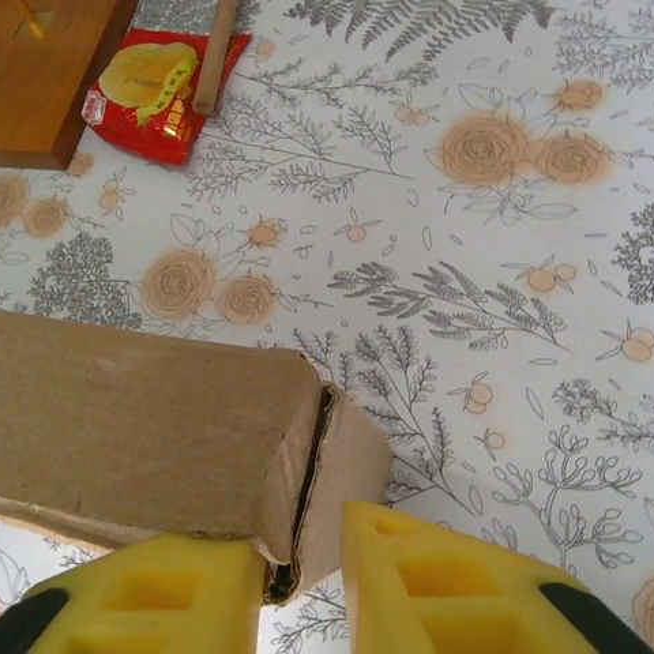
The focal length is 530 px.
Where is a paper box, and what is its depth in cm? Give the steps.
Pixel: (106, 436)
Opposite edges: (75, 538), (137, 333)
Span in pixels = sqrt((137 - 75)^2 + (538 - 333)^2) = 214 px
Actual span: about 3.9 cm
Depth = focal length * actual span / span in pixels = 530 * 3.9 / 214 = 9.7 cm
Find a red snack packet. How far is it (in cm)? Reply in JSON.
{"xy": [141, 101], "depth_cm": 30.9}
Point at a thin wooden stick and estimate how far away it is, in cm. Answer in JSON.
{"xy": [222, 33], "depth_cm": 31.8}
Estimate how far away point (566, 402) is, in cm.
21.9
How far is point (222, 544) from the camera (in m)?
0.075
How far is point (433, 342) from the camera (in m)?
0.241
